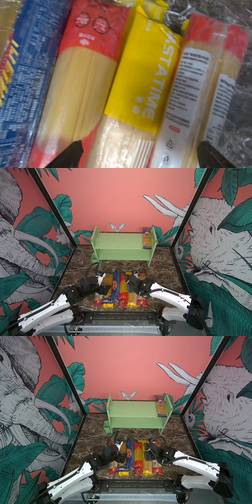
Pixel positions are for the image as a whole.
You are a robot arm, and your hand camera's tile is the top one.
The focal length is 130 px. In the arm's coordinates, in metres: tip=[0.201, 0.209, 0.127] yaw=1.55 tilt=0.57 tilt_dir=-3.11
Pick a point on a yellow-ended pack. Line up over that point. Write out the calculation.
Yellow-ended pack: pixel (141, 68)
Spot straight below the gripper: (139, 123)
Gap right in the image ~ 0.004 m
Gap up in the image ~ 0.066 m
Image right, in the arm's axes = (cos(yaw), sin(yaw)) = (cos(1.55), sin(1.55)) = (0.021, 1.000)
Image up, in the arm's axes = (-sin(yaw), cos(yaw)) = (-1.000, 0.021)
Move = gap right * image right + gap up * image up = 0.004 * (0.021, 1.000) + 0.066 * (-1.000, 0.021) = (-0.066, 0.005) m
New position = tip + move = (0.201, 0.209) + (-0.066, 0.005) = (0.135, 0.214) m
Length of the move = sqrt((-0.066)**2 + 0.005**2) = 0.066 m
Lined up already (within 0.02 m)? 0.066 >= 0.02, so no
